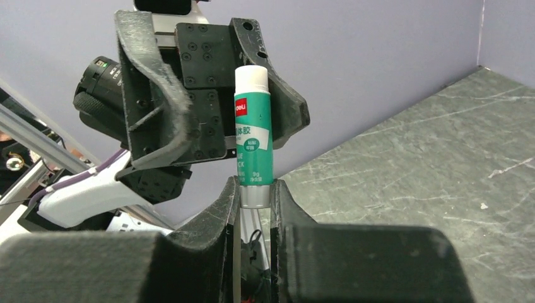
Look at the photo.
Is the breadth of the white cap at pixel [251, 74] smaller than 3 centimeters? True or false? true
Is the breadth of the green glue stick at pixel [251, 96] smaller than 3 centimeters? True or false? true
